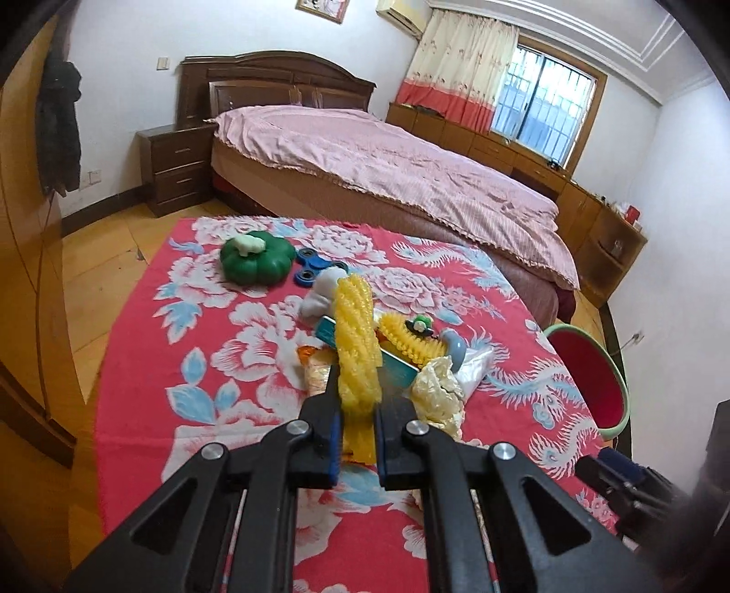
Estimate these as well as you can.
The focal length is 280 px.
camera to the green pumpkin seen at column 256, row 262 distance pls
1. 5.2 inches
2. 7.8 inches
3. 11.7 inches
3

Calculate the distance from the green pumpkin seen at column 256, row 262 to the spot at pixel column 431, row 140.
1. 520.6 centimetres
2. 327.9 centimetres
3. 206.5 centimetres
2

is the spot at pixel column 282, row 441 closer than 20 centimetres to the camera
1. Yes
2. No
1

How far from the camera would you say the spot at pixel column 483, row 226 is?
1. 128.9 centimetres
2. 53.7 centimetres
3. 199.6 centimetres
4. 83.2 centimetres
4

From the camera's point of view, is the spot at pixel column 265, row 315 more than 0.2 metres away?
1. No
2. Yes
2

